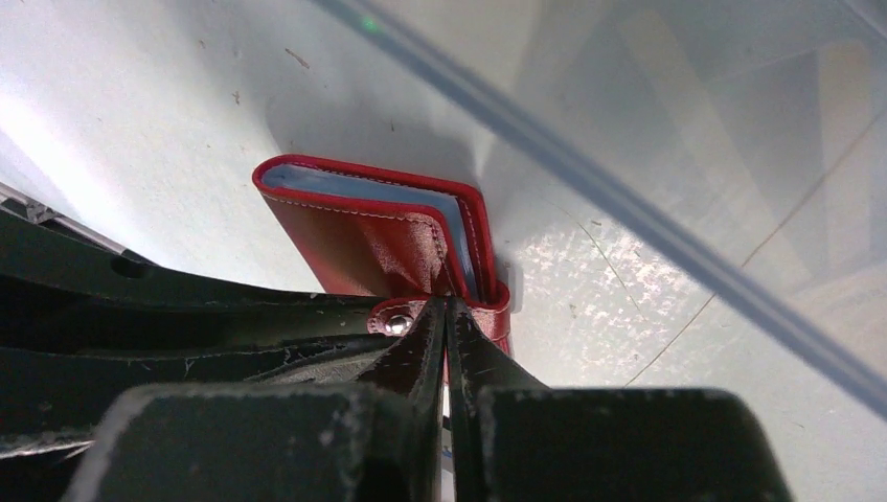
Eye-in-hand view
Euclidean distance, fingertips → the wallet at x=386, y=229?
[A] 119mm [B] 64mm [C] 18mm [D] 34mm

[D] 34mm

